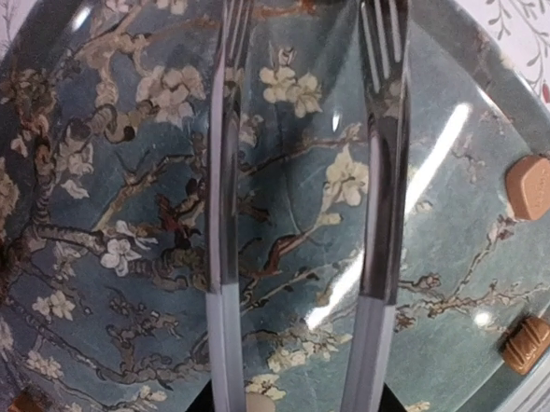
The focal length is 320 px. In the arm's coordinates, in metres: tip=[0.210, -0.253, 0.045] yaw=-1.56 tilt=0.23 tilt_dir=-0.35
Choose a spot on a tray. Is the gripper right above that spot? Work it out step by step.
Tray: at (120, 140)
Going straight down, the gripper lands at: (289, 324)
Gap right in the picture ~ -0.063 m
Gap up in the picture ~ 0.077 m
Picture right, in the arm's axes = (cos(yaw), sin(yaw)) = (cos(-1.56), sin(-1.56)) = (0.011, -1.000)
Picture up, in the arm's axes = (-sin(yaw), cos(yaw)) = (1.000, 0.011)
Move = gap right * picture right + gap up * picture up = -0.063 * (0.011, -1.000) + 0.077 * (1.000, 0.011) = (0.076, 0.064) m
New position = tip + move = (0.210, -0.253) + (0.076, 0.064) = (0.286, -0.189) m
Length of the move = sqrt(0.076**2 + 0.064**2) = 0.099 m
Lined up (within 0.02 m)? 0.099 >= 0.02, so no
